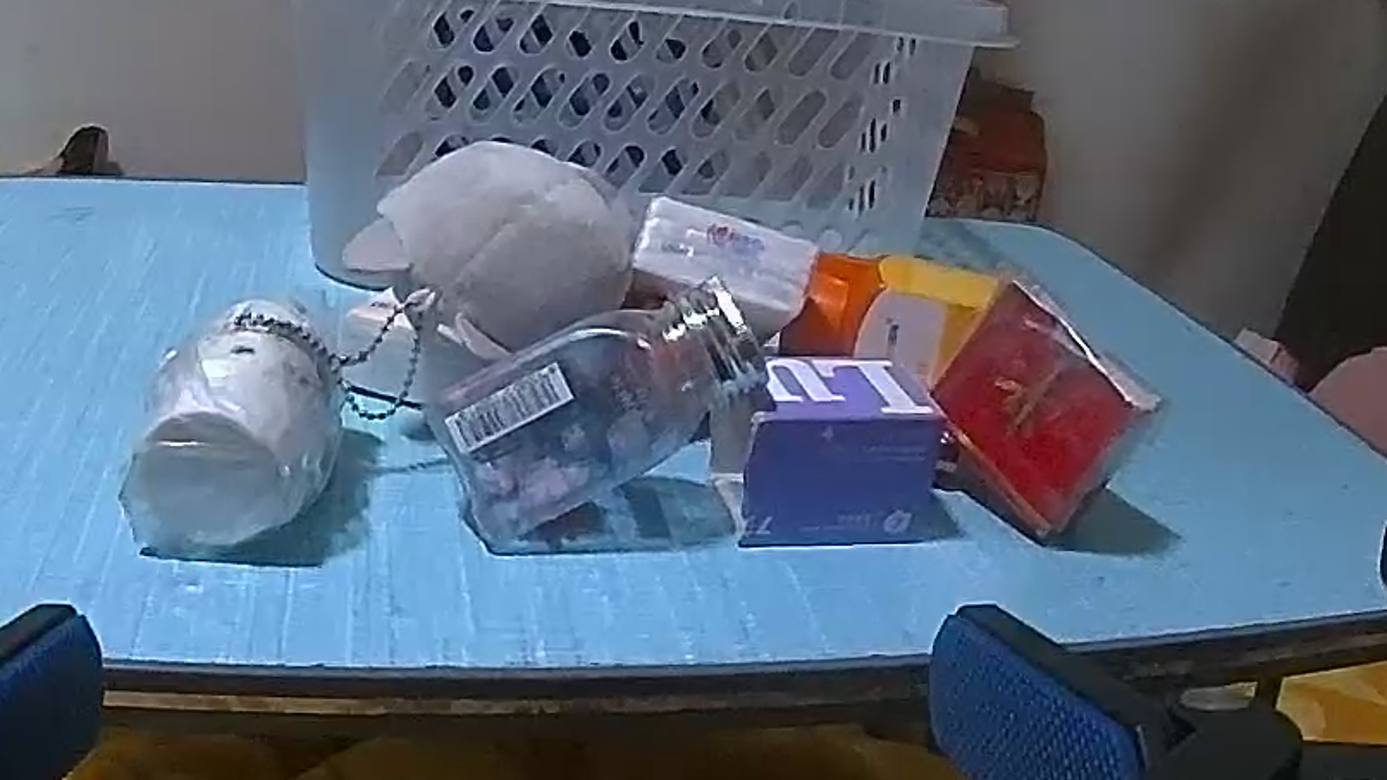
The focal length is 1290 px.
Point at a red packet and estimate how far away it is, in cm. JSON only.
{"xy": [1040, 420], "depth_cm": 32.1}
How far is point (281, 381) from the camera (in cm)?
30.1
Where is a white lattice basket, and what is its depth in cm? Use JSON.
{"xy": [635, 85], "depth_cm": 43.2}
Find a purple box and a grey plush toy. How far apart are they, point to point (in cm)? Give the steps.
Purple box: at (840, 470), depth: about 30.8 cm
Grey plush toy: at (515, 238), depth: about 32.5 cm
Offset across the image: about 9.9 cm
Depth offset = 32.5 - 30.8 = 1.7 cm
Distance = sqrt(offset across the image^2 + depth offset^2) = sqrt(9.9^2 + 1.7^2) = 10.0 cm
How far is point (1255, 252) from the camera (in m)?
1.30
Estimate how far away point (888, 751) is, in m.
0.57
